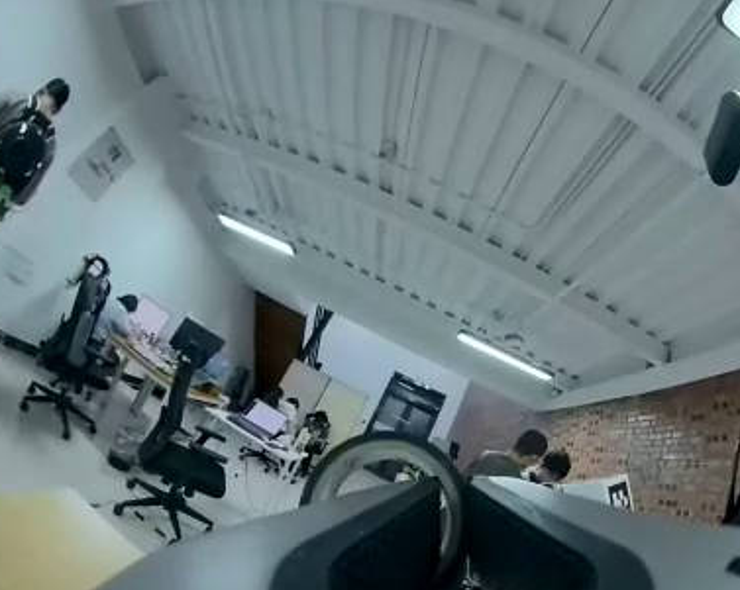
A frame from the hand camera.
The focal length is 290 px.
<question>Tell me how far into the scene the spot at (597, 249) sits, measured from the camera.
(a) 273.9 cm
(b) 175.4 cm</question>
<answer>(b)</answer>
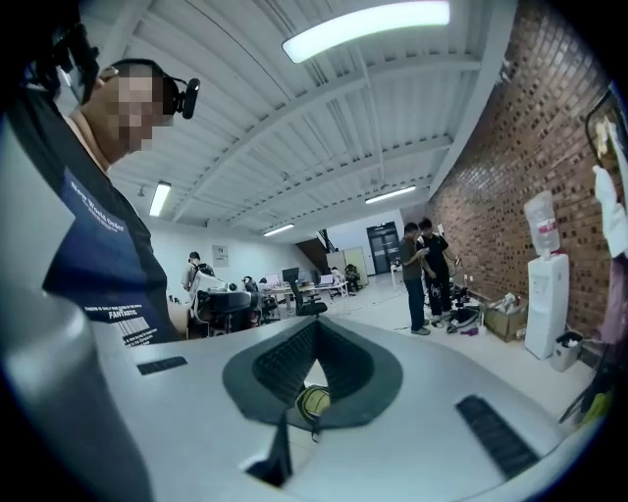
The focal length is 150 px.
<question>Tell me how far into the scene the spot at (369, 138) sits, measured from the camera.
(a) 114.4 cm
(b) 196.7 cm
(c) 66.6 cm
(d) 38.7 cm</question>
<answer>(b)</answer>
